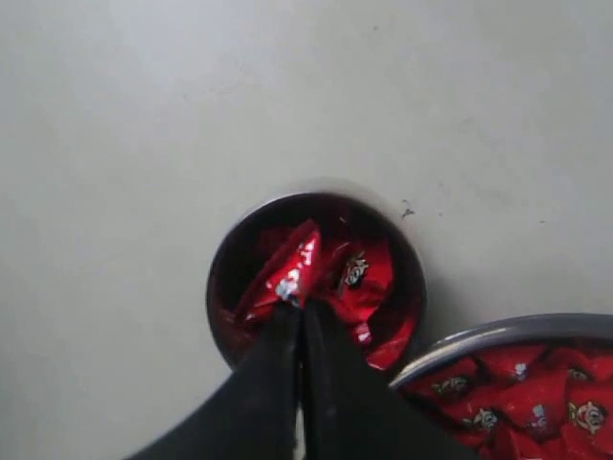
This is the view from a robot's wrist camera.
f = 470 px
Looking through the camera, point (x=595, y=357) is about 0.190 meters away.
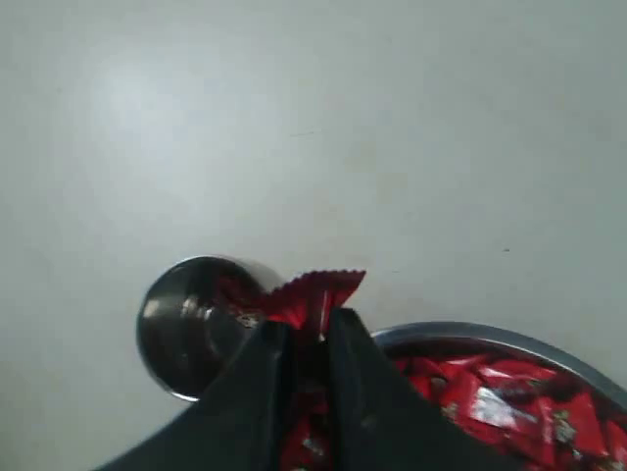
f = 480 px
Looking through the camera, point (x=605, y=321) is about 0.268 meters away.
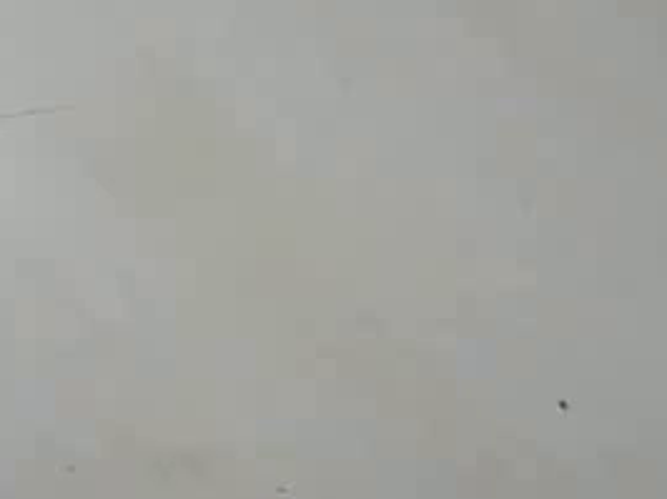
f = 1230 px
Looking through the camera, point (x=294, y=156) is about 0.291 meters away.
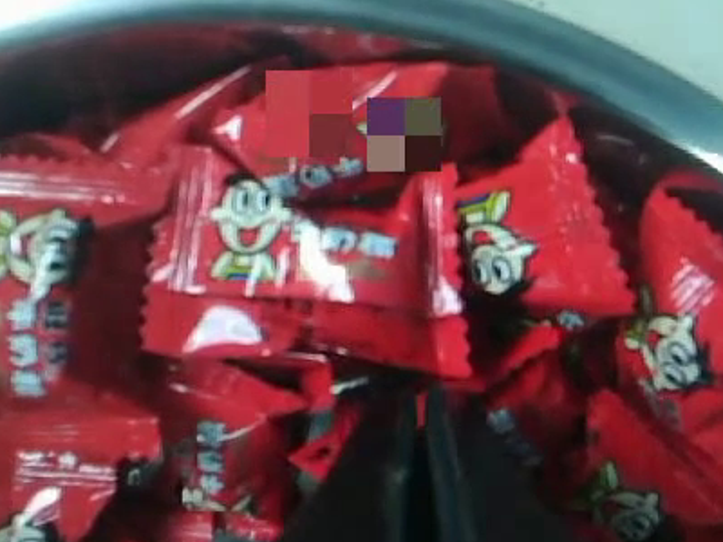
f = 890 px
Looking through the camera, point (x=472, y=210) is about 0.122 meters away.
